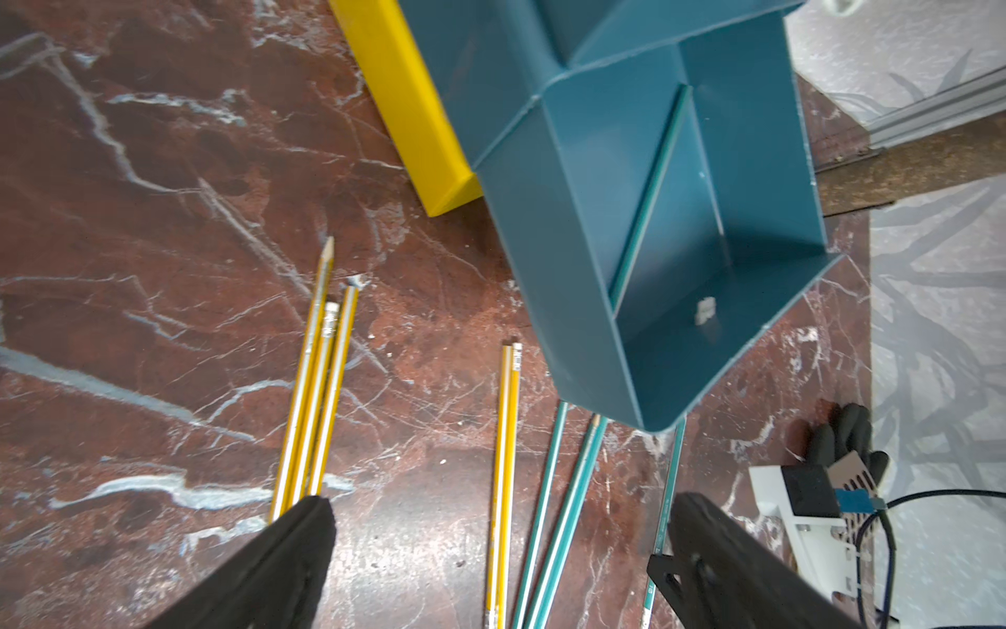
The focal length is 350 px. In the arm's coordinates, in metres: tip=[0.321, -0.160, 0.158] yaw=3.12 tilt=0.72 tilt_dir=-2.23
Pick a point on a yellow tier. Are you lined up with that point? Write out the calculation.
Yellow tier: at (402, 108)
Where the gripper would land, going straight down: (394, 417)
Error right in the picture ~ -0.009 m, ignoring height (the point only appears right of the landing spot because of the viewpoint)
Error up in the picture ~ 0.164 m
Picture right, in the arm's axes = (cos(yaw), sin(yaw)) = (cos(3.12), sin(3.12)) = (-1.000, 0.022)
Picture up, in the arm's axes = (-sin(yaw), cos(yaw)) = (-0.022, -1.000)
Move = error right * picture right + error up * picture up = -0.009 * (-1.000, 0.022) + 0.164 * (-0.022, -1.000) = (0.005, -0.164) m
Goal = tip + move = (0.321, -0.160) + (0.005, -0.164) = (0.326, -0.324) m
Length of the move = sqrt(0.005**2 + (-0.164)**2) = 0.164 m
Lined up (within 0.02 m)? 0.164 >= 0.02, so no
